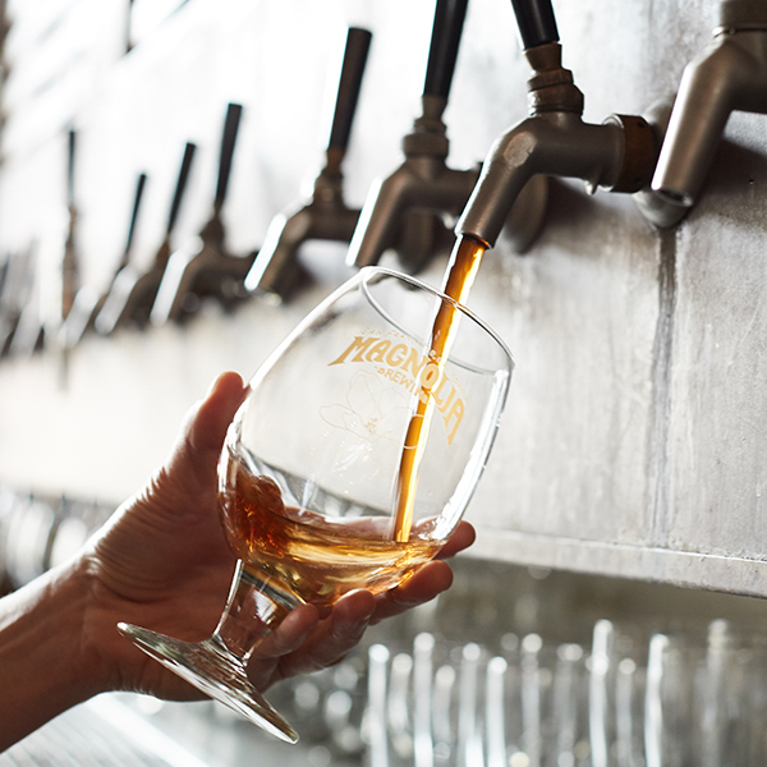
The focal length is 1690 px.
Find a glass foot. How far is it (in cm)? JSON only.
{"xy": [212, 675], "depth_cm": 54.7}
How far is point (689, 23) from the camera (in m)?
0.628
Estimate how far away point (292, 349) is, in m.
0.564
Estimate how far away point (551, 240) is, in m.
0.709
